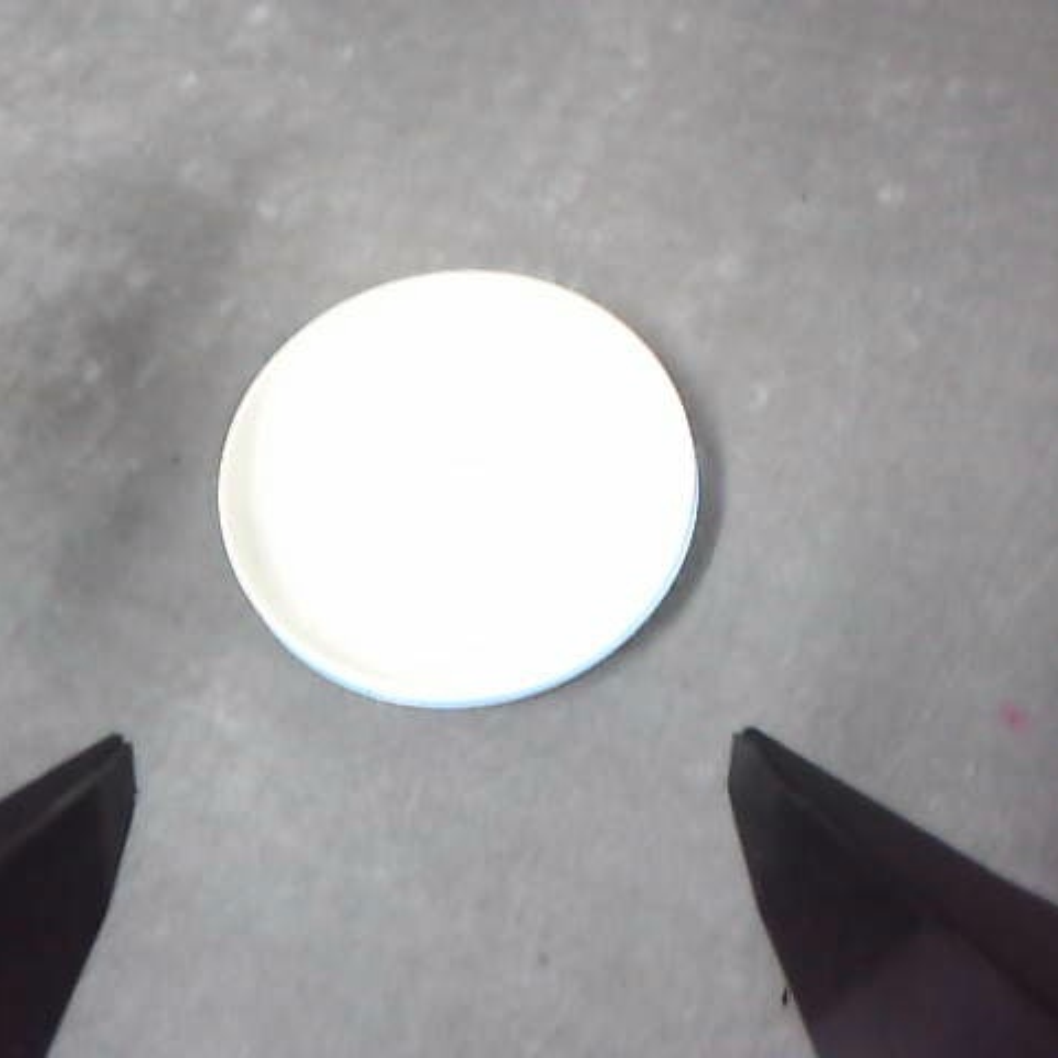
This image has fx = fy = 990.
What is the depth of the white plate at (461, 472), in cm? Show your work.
Physical span ≈ 21.1 cm
Edge pixels: (219, 489), (695, 489)
Apparent span = 695 − 219 = 476 px
Depth = focal length × physical span ÷ apparent span = 990 × 21.1 ÷ 476 = 43.9 cm
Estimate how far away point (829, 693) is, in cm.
38.2
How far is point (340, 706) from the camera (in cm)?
41.1
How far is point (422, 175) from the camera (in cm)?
55.4
